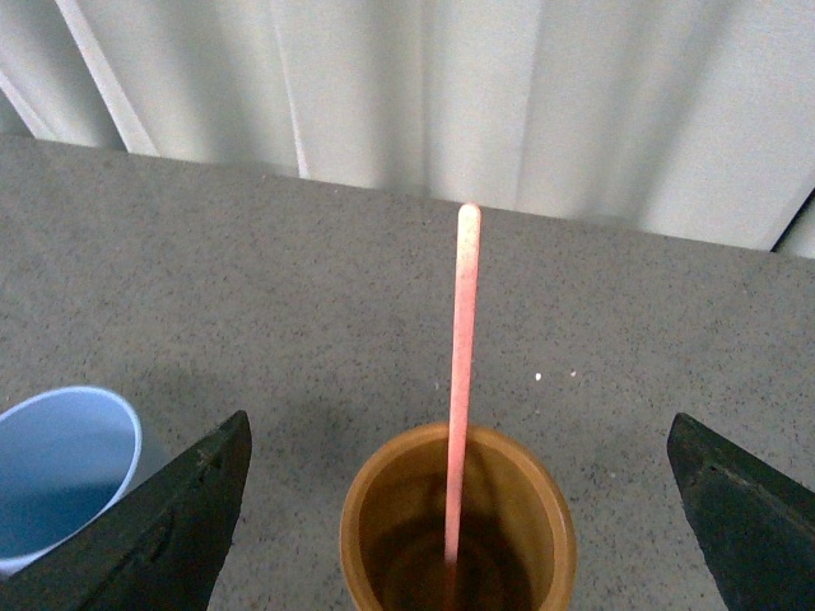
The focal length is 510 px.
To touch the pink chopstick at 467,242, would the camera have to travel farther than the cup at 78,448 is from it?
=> no
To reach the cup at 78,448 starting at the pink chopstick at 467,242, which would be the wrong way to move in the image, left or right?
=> right
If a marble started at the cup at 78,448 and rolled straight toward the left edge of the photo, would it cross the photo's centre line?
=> no
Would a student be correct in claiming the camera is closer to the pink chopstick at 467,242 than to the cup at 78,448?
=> yes
